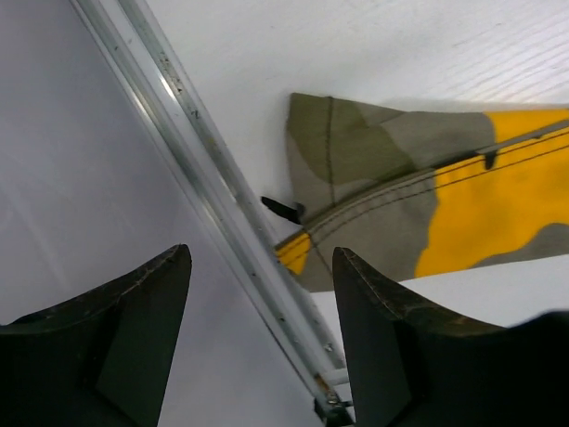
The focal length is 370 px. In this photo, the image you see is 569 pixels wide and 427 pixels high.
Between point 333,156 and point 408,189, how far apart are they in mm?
44

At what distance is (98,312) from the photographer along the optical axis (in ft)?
0.259

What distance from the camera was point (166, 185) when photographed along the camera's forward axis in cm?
24.3

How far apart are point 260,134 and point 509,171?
0.128 meters

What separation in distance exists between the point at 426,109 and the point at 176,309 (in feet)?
0.504

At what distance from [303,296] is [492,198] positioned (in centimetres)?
13.7

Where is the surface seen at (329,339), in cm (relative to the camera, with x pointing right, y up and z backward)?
(3.5, -9.8, -28.5)

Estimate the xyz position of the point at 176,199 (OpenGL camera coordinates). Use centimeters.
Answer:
(-7.4, 1.0, -25.0)

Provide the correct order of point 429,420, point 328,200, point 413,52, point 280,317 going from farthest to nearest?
point 280,317, point 328,200, point 413,52, point 429,420

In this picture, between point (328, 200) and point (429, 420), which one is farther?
point (328, 200)

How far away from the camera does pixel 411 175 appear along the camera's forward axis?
0.626 ft

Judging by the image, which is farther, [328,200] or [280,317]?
[280,317]

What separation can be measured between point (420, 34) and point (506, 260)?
0.126 m

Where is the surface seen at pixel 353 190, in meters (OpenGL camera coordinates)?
(0.037, 0.012, -0.201)

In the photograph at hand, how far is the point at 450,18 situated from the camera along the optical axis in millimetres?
169

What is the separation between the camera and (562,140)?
0.569 feet

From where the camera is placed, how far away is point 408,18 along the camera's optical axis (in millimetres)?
171

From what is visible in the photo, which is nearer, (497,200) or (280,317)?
(497,200)

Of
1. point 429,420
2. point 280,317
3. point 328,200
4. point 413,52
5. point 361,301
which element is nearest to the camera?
point 429,420

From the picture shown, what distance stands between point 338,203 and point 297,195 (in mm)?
23

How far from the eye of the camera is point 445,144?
0.592ft

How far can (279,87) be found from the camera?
0.192m

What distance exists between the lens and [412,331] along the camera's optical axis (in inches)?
2.61
